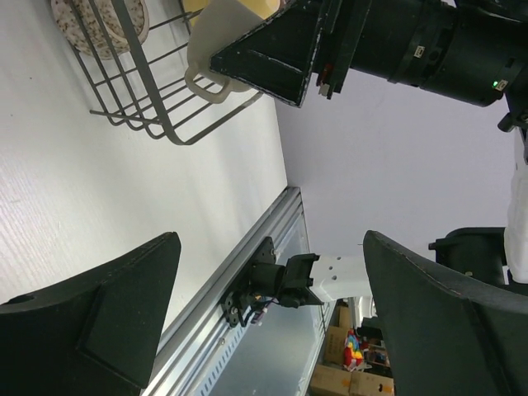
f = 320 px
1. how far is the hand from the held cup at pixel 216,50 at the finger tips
About 16.7 centimetres.
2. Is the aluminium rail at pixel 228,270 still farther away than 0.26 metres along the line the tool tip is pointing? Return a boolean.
false
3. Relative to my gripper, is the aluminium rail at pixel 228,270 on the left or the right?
From what I can see, left.
